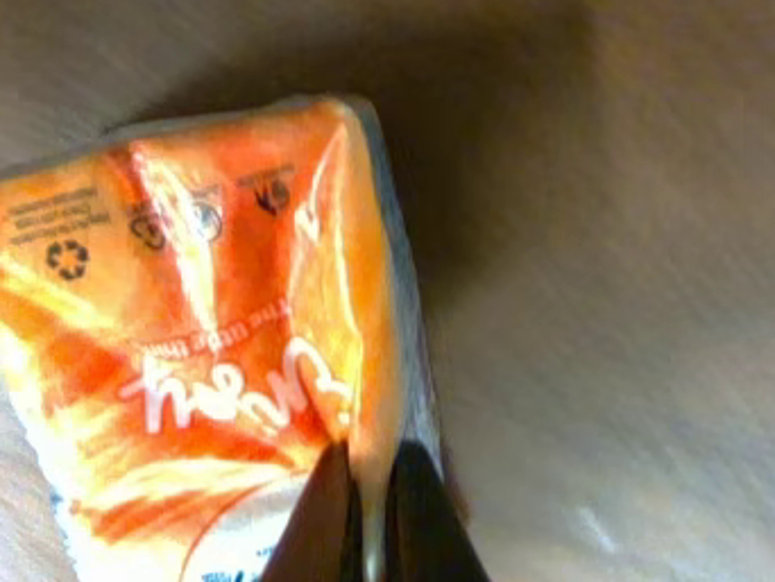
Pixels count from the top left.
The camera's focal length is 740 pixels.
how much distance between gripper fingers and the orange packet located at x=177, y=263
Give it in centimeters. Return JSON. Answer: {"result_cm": 3.8}
